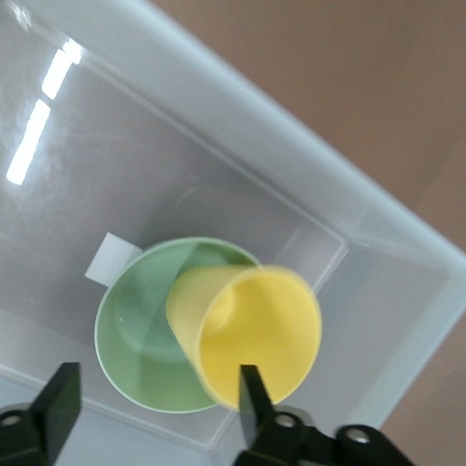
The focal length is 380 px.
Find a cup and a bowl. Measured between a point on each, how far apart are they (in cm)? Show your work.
Cup: pixel (252, 325), depth ≈ 25.8 cm
Bowl: pixel (143, 331), depth ≈ 28.2 cm
Difference across the image ≈ 7.9 cm
Depth difference = 28.2 − 25.8 = 2.4 cm
Straight-line distance = √(difference across the image² + depth difference²) = √(7.9² + 2.4²) = 8.3 cm
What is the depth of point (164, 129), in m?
0.25
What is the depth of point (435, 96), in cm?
28.8
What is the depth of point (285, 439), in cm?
10.3
